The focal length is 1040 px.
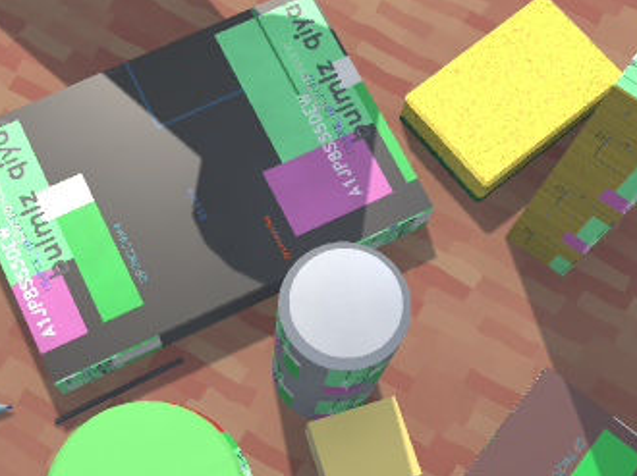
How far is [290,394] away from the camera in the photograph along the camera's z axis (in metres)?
0.493

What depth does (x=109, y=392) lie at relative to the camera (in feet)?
1.723

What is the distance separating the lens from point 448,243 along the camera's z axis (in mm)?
565

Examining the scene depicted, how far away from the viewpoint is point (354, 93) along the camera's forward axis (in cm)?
56.3

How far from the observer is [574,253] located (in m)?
0.534

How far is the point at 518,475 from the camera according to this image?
20.37 inches
